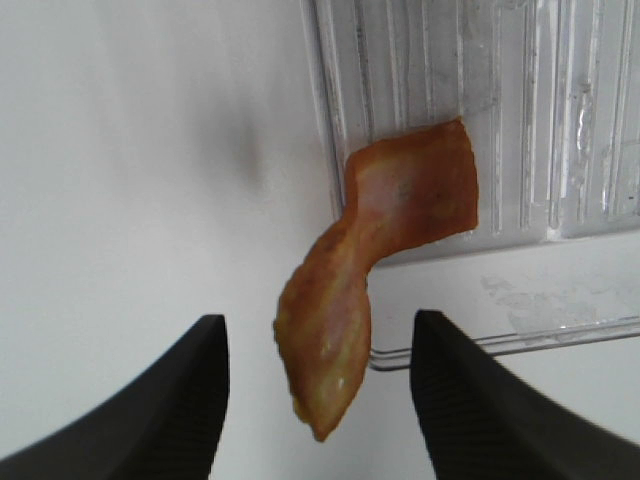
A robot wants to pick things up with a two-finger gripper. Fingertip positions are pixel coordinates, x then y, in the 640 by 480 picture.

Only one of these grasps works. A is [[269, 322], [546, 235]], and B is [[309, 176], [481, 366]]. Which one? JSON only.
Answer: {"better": "A", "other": "slips"}

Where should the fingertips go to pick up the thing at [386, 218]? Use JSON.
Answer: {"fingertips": [[300, 164], [378, 398]]}

